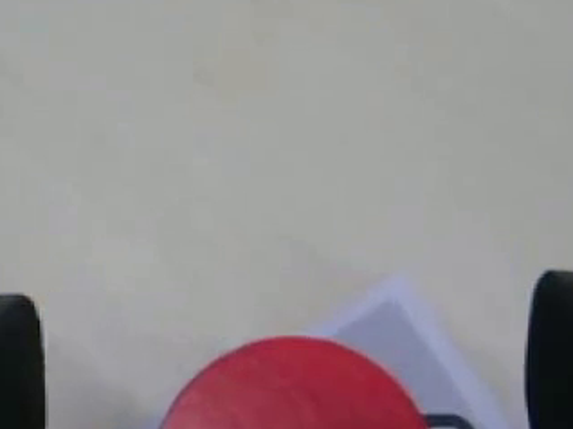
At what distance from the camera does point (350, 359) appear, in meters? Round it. 0.11 meters
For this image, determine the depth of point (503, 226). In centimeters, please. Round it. 18 centimeters
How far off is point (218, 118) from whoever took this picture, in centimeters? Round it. 19 centimeters
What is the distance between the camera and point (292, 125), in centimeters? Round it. 19 centimeters
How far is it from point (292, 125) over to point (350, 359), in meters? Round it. 0.08 meters
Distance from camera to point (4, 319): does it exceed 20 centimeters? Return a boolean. false
